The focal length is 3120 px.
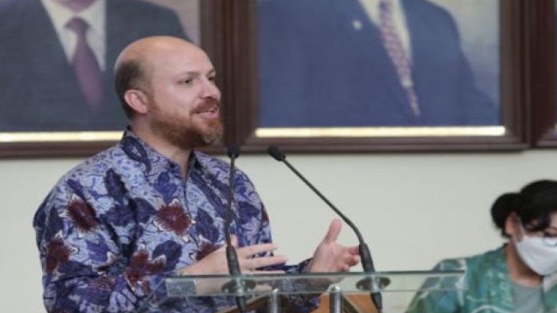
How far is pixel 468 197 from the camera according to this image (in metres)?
10.5

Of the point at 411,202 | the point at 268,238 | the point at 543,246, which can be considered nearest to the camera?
the point at 268,238

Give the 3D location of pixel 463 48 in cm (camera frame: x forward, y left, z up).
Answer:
(1034, -61, 36)

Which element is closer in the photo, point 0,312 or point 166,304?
point 166,304

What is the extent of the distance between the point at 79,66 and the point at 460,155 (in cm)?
139

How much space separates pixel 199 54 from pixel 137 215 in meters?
0.43

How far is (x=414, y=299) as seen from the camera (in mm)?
6166

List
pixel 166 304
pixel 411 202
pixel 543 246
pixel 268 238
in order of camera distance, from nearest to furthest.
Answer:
pixel 166 304, pixel 268 238, pixel 543 246, pixel 411 202

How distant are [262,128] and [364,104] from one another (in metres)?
0.37

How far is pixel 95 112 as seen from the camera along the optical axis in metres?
9.90

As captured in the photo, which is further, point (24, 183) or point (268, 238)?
point (24, 183)

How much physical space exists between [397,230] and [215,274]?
15.8 ft

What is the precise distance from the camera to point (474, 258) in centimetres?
904

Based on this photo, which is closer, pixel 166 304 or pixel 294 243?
pixel 166 304

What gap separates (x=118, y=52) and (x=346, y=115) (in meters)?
0.82

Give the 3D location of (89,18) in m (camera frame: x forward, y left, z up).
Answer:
(9.86, 0.60, 0.44)

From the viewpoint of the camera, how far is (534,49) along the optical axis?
1041 centimetres

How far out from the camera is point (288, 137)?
33.2 feet

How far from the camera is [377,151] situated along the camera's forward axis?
33.6 ft

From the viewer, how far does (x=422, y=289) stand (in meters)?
5.63

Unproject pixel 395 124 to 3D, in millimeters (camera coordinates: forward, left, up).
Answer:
(10284, -383, 106)

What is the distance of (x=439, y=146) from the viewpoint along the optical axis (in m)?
10.3

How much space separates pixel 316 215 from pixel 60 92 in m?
1.00
